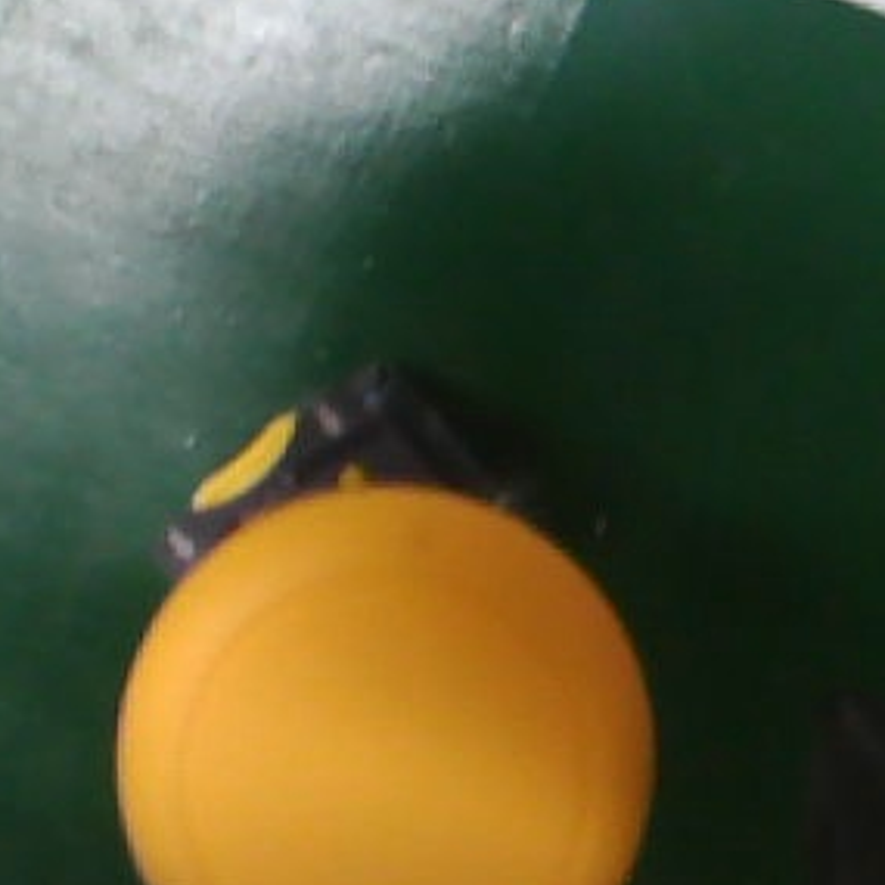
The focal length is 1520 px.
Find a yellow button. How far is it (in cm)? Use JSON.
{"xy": [386, 749], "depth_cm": 10.5}
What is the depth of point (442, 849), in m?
0.105
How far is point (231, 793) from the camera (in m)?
0.106
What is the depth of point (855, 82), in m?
0.172
